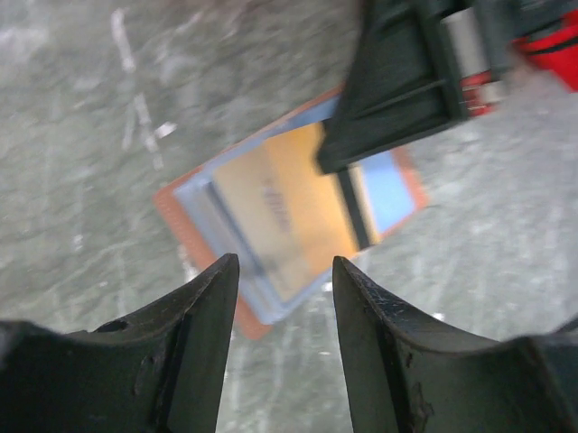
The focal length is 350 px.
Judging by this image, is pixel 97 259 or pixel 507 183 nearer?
pixel 97 259

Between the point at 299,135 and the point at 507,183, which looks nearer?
the point at 299,135

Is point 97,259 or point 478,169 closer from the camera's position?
point 97,259

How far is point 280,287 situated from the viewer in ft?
0.67

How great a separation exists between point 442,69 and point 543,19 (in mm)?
55

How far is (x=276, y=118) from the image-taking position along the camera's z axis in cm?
22.0

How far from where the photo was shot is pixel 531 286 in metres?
0.33

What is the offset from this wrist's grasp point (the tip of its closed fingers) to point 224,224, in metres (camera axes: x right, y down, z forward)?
(-0.036, -0.016, 0.044)

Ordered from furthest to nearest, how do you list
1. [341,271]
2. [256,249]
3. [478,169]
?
[478,169]
[256,249]
[341,271]

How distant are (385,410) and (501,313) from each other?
0.993 ft

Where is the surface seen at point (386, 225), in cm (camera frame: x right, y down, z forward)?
(6.6, 0.5, 23.9)

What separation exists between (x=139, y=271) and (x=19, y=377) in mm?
166

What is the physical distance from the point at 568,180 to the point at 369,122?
0.905 ft

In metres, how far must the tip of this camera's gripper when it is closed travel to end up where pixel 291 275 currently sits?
0.06

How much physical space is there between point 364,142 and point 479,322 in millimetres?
208

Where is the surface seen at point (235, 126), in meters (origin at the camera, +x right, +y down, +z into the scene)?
(-0.031, -0.055, 0.209)

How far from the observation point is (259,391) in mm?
224

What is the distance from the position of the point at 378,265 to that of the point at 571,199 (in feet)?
0.79

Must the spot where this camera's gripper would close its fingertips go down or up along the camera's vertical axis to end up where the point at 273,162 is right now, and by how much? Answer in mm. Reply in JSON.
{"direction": "up", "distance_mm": 51}

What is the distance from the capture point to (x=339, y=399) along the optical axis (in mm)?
249

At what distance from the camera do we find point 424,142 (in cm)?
26.8

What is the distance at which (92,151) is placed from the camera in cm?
18.0

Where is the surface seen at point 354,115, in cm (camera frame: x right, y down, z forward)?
(3.6, -5.6, 19.3)

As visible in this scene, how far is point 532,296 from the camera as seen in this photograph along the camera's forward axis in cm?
33.0

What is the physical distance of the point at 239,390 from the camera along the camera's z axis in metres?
0.22

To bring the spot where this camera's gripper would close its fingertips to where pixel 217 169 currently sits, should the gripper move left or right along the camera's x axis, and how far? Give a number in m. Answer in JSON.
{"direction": "left", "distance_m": 0.040}

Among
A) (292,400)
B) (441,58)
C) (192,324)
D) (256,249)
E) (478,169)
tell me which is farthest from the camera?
(478,169)
